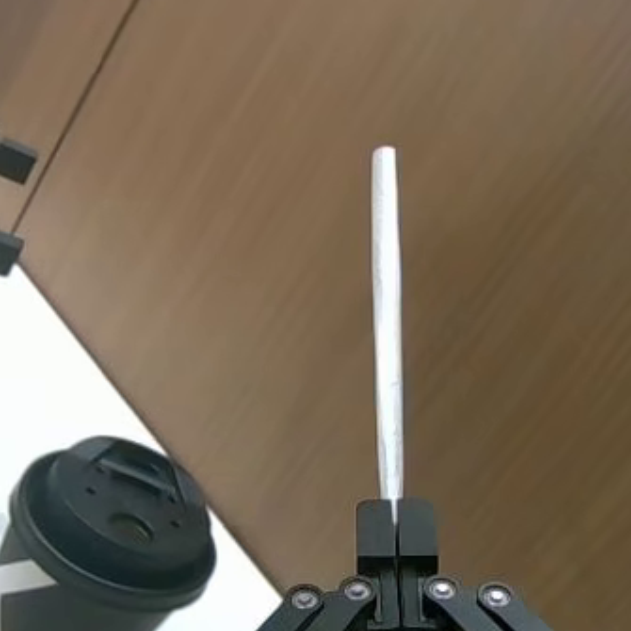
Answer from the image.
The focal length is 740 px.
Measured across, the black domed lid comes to 8.5 centimeters.
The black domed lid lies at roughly 29.1 centimeters from the camera.
